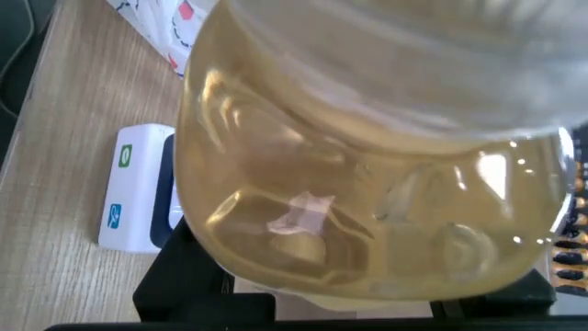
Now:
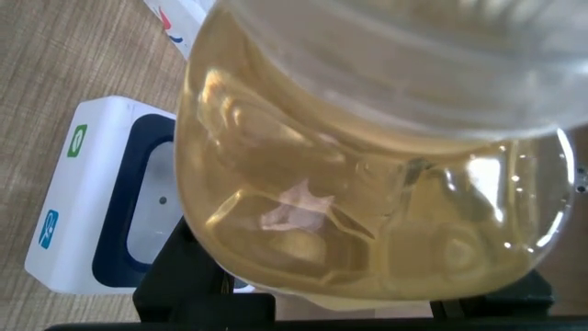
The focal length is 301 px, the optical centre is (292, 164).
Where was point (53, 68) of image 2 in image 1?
[100, 106]
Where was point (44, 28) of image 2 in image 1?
[91, 78]
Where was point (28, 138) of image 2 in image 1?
[89, 157]
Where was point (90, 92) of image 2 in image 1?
[125, 120]
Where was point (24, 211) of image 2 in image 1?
[92, 206]
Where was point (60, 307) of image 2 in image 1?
[121, 271]
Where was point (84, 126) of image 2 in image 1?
[130, 145]
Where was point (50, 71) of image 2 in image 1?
[98, 108]
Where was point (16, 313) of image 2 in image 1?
[95, 275]
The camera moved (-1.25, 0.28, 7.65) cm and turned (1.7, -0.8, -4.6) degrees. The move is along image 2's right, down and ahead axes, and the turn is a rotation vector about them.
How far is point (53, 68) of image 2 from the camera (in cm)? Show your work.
Same point in image 1: (100, 106)
Lens distortion: small
With the camera's turn undone = (100, 106) rotated by (-1.7, 0.8, 4.6) degrees = (112, 101)
Disparity in x = 112 - 53 = 59 px
Pixels from centre = 112 - 292 = -180 px
Depth = (focal length · move right - pixels from centre · move ahead) / disparity = (301 · (-1.25) - (-180) · 7.65) / 59 = (-376.25 - (-1377)) / 59 = 1000.75 / 59 = 17.0 cm
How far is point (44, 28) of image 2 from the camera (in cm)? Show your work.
Same point in image 1: (91, 78)
Lens distortion: small
With the camera's turn undone = (91, 78) rotated by (-1.7, 0.8, 4.6) degrees = (106, 73)
Disparity in x = 106 - 44 = 62 px
Pixels from centre = 106 - 292 = -186 px
Depth = (focal length · move right - pixels from centre · move ahead) / disparity = (301 · (-1.25) - (-186) · 7.65) / 62 = (-376.25 - (-1422.9)) / 62 = 1046.65 / 62 = 16.9 cm
